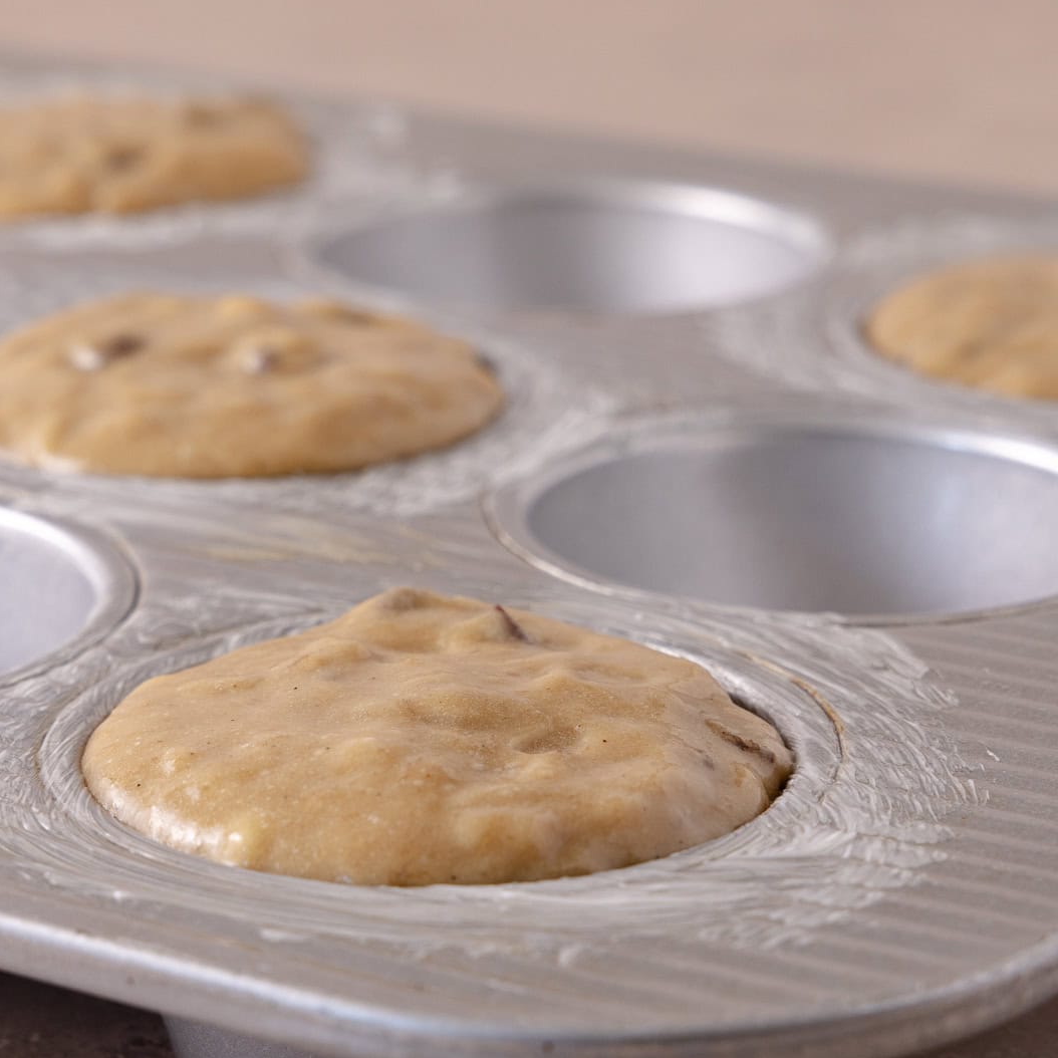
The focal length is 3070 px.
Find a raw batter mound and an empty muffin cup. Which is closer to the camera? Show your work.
Raw batter mound: pixel (436, 752), depth ~ 25.7 cm
Empty muffin cup: pixel (586, 251), depth ~ 45.7 cm
Comparison: 25.7 < 45.7
Closer to the camera: raw batter mound
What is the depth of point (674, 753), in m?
0.259
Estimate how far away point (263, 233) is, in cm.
41.9
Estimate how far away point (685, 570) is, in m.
0.353
